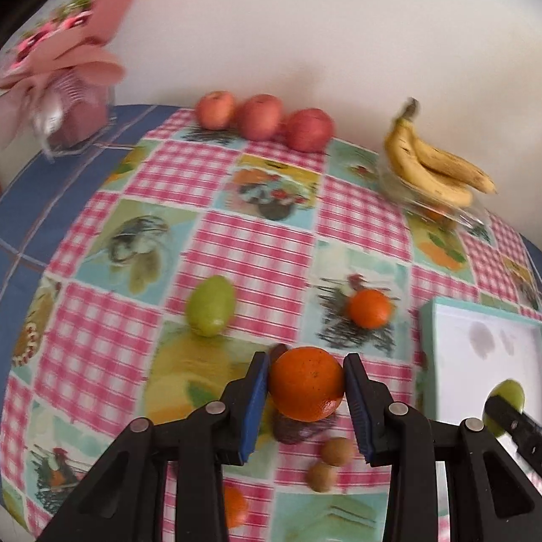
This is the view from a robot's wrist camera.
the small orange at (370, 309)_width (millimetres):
40
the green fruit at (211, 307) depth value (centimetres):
18.8
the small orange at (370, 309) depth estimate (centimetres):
22.8
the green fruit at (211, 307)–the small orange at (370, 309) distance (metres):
0.137
